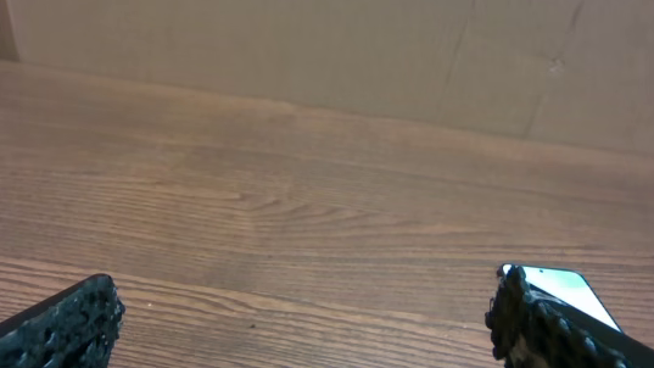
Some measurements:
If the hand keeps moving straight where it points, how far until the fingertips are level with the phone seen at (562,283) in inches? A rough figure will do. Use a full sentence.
To be level with the phone seen at (562,283), the gripper must still advance 7 in.
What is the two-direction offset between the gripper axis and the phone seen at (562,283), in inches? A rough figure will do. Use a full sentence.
To center the phone seen at (562,283) on the tool axis, the gripper moves 9 in right and 7 in down.
